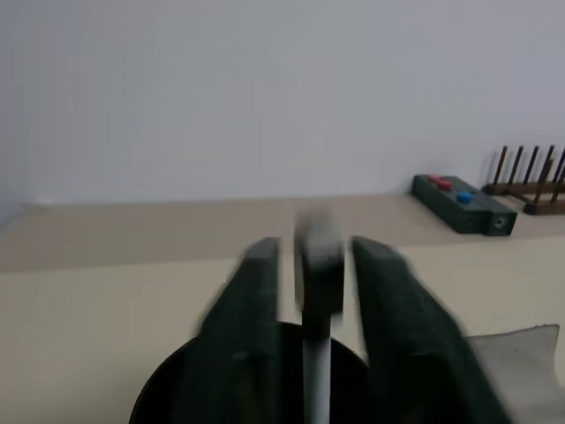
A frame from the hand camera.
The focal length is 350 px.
Question: how far is the point at column 440, row 228 from the point at column 403, row 193 in real life
Measure in centimetres. Digits only.
Answer: 14.1

Question: distance from camera to the point at column 231, row 287? Measure in centimetres. Digits only.
Answer: 7.7

Question: In terms of distance from the camera, by what margin does the point at column 492, row 203 exceed the point at column 376, row 247? Measure in centimetres. Digits only.
Answer: 42.7

